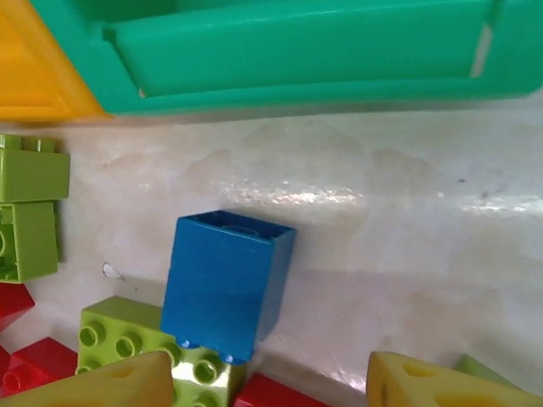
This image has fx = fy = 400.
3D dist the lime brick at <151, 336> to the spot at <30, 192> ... 0.073 m.
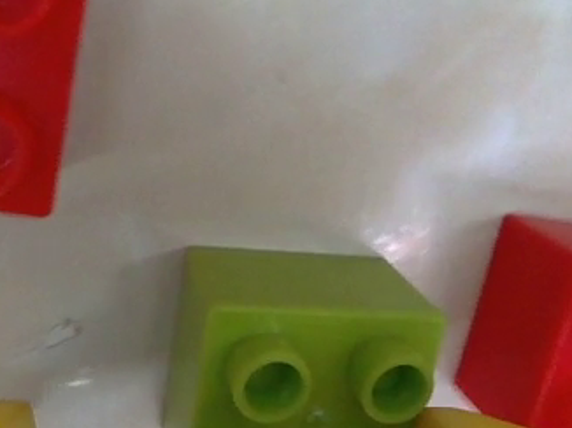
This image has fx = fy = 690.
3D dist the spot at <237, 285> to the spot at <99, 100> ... 0.030 m.
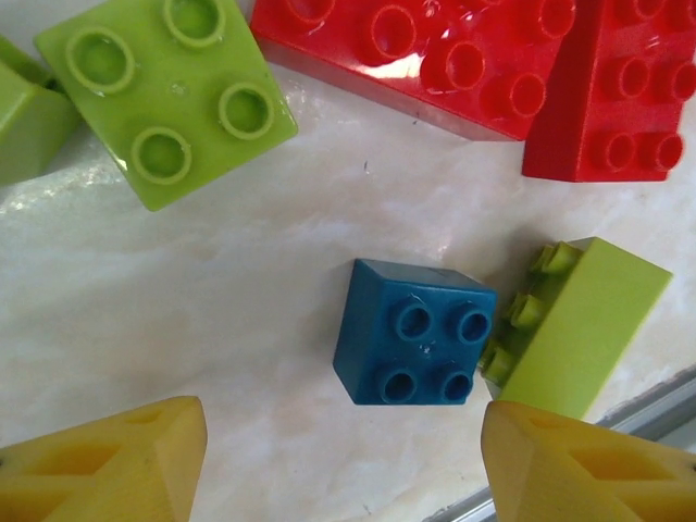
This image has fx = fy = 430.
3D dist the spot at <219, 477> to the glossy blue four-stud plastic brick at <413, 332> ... 0.069 m.
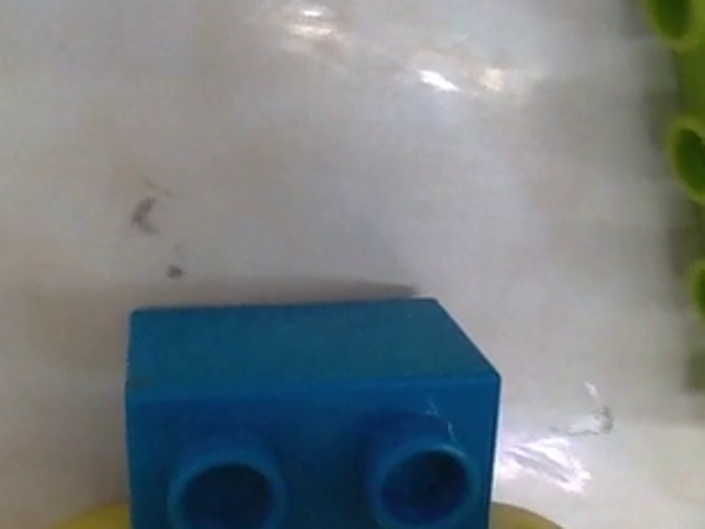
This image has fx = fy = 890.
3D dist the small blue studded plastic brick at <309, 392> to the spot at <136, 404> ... 0.014 m.
